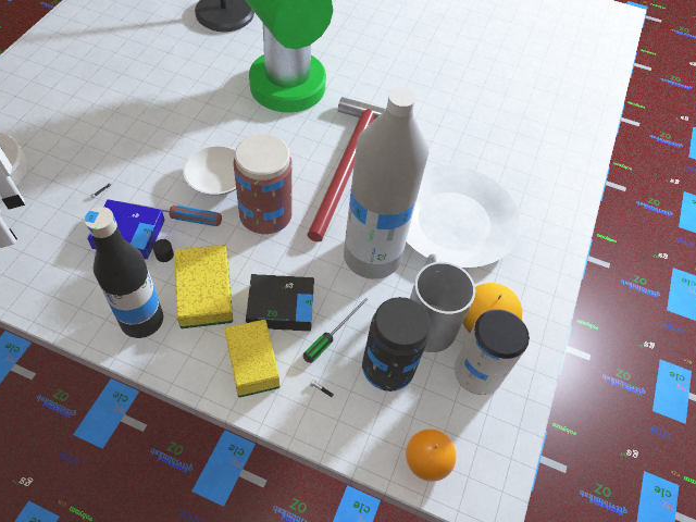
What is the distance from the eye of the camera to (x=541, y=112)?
115.4cm

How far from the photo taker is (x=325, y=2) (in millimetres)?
968

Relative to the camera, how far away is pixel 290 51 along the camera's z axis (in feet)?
3.385

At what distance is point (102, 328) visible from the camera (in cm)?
85.4

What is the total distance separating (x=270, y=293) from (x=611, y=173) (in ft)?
5.582

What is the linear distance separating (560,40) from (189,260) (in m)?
0.876

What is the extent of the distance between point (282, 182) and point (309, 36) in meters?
0.282

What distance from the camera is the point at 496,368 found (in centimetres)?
76.7

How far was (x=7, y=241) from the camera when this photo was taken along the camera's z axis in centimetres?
65.6

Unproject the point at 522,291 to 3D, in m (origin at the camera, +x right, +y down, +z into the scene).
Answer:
(0.257, 0.046, 0.938)

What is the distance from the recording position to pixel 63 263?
90.6 centimetres

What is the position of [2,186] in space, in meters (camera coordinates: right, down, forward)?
(-0.386, -0.083, 0.694)

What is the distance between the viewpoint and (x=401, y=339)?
72.7 centimetres

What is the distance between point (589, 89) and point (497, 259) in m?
0.473

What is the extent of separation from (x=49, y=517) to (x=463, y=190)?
1.216 metres

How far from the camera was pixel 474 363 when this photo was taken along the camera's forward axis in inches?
30.88

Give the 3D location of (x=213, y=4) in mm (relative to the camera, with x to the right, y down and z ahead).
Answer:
(-265, -505, 1234)
